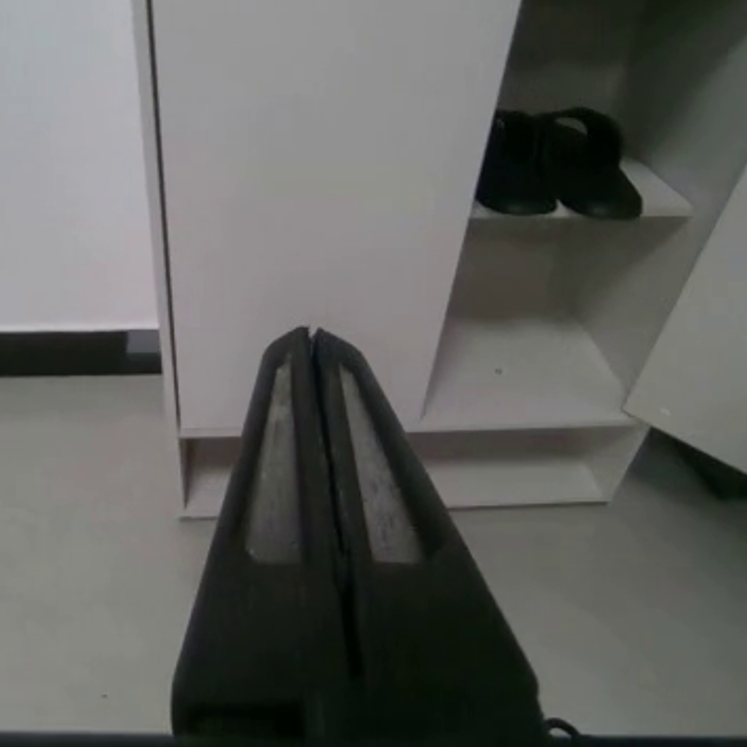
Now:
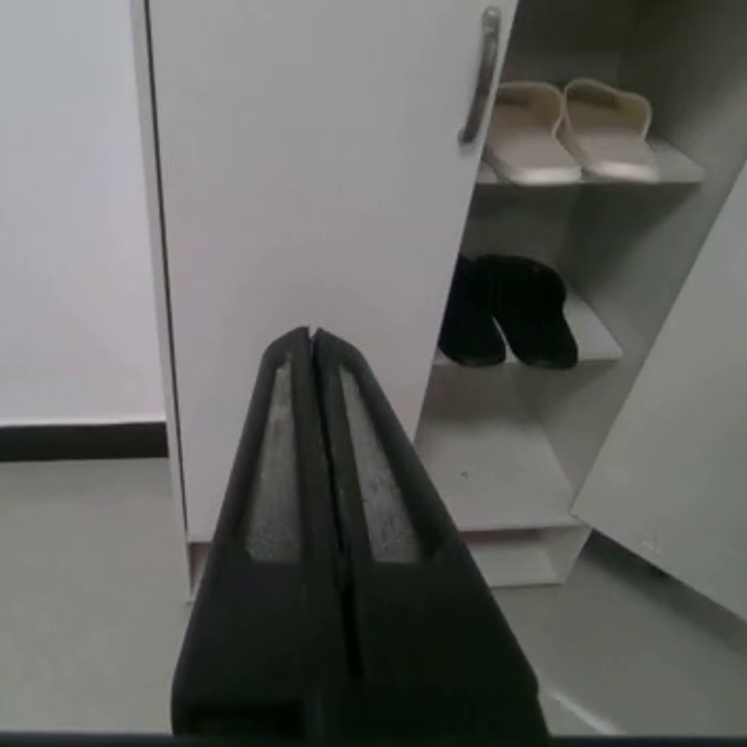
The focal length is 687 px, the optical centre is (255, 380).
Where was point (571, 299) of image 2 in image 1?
[627, 159]
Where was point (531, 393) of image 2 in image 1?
[571, 286]
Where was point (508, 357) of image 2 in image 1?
[559, 209]
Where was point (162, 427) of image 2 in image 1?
[154, 335]
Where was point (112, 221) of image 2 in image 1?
[94, 70]
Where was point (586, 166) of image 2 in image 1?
out of view
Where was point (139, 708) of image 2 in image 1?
[124, 633]
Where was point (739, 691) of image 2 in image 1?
out of view
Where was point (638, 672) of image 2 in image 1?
[700, 597]
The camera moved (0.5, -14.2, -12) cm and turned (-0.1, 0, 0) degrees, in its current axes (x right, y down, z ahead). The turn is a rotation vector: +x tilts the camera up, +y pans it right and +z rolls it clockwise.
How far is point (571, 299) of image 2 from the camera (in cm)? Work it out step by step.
Match in image 1: (627, 159)
Lens distortion: small
Without the rotation = (627, 159) rotated by (0.1, 0, 0) degrees = (627, 158)
Parallax in y = 158 - 299 = -141 px
Pixels from centre = 158 - 380 = -222 px
Depth = (focal length * move down - pixels from centre * move ahead) / parallax = (687 * (-14.2) - (-222) * (-12)) / (-141) = (-9755.4 - 2664) / (-141) = -12419.4 / (-141) = 88.1 cm
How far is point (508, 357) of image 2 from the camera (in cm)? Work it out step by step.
Match in image 1: (559, 209)
Lens distortion: small
Without the rotation = (559, 209) rotated by (0.1, 0, 0) degrees = (559, 208)
Parallax in y = 208 - 357 = -149 px
Pixels from centre = 208 - 380 = -172 px
Depth = (focal length * move down - pixels from centre * move ahead) / parallax = (687 * (-14.2) - (-172) * (-12)) / (-149) = (-9755.4 - 2064) / (-149) = -11819.4 / (-149) = 79.3 cm
